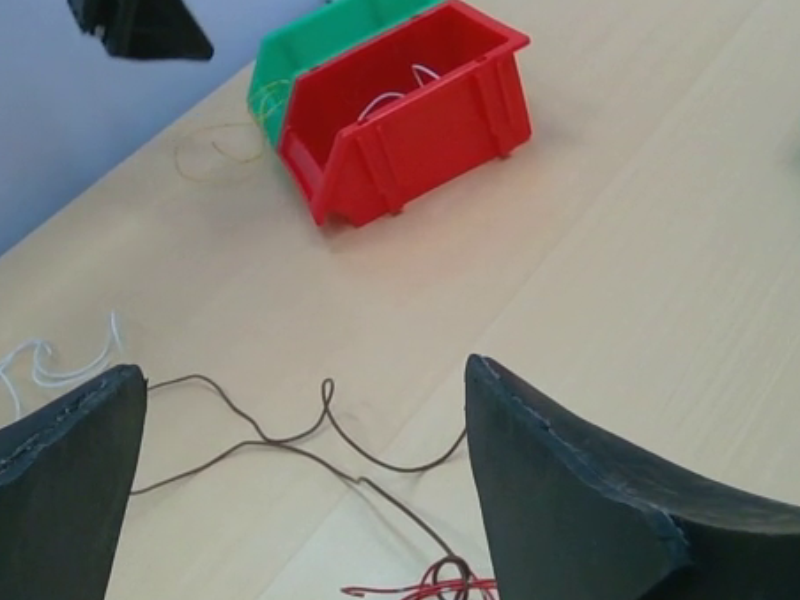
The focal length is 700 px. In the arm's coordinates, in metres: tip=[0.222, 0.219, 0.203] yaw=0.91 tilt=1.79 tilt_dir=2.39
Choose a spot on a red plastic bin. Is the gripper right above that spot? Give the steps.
Red plastic bin: pixel (420, 105)
Where the gripper would land: below the image
Error right in the image ≈ 0.037 m
Error up in the image ≈ 0.324 m
Image right, in the arm's axes = (cos(yaw), sin(yaw)) = (cos(0.91), sin(0.91)) = (0.614, 0.790)
Image up, in the arm's axes = (-sin(yaw), cos(yaw)) = (-0.790, 0.614)
Move = error right × image right + error up × image up = 0.037 × (0.614, 0.790) + 0.324 × (-0.790, 0.614) = (-0.233, 0.228) m
Goal = tip + move = (0.222, 0.219) + (-0.233, 0.228) = (-0.011, 0.447) m
Length of the move = √((-0.233)² + 0.228²) = 0.326 m
Lined up (within 0.02 m)? 0.326 ≥ 0.02, so no
